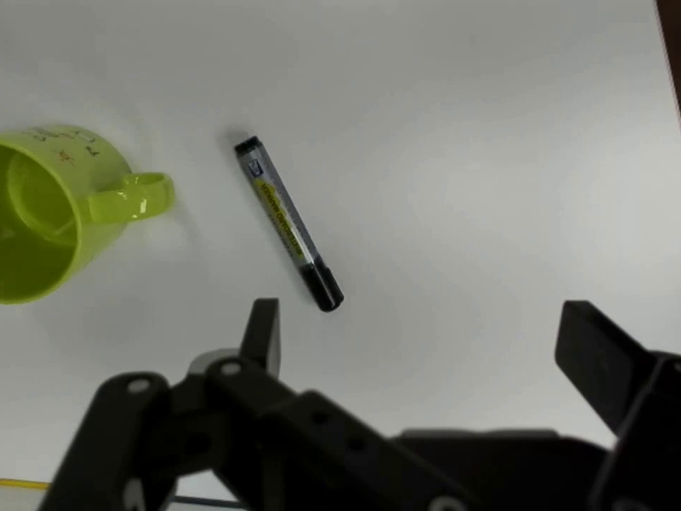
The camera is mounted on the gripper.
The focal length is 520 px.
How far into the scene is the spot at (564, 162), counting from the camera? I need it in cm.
~36 centimetres.
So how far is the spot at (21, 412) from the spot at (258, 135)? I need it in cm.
~28 centimetres.
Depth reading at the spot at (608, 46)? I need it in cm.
~34 centimetres.
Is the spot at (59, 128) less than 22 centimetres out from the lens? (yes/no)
No.
